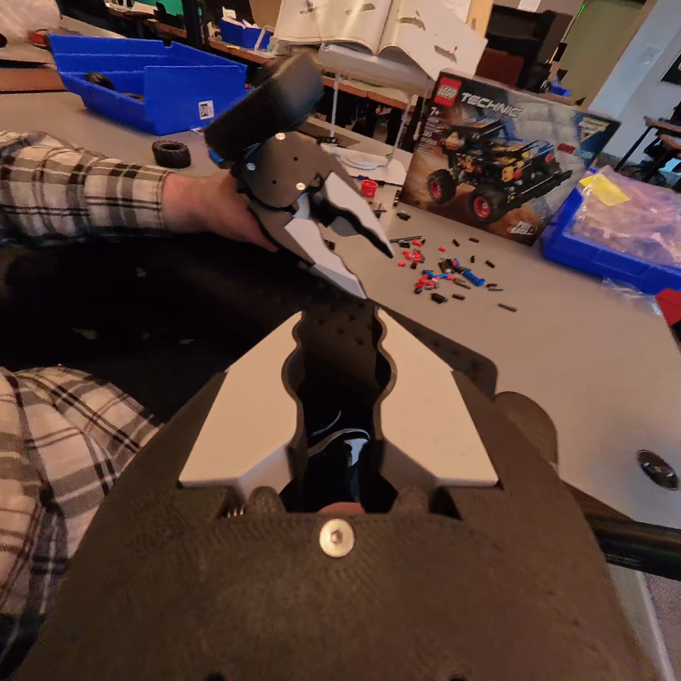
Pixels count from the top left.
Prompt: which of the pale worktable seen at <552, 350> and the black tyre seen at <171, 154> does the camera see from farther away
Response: black tyre

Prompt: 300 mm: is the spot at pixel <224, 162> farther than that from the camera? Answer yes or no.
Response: yes

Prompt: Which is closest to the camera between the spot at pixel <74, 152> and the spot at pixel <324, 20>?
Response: spot at pixel <74, 152>

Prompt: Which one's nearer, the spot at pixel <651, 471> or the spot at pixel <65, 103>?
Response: spot at pixel <651, 471>

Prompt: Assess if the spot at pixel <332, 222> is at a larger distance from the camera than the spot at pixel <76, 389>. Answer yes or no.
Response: yes

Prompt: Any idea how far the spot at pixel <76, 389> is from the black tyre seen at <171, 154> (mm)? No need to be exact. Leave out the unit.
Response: 421

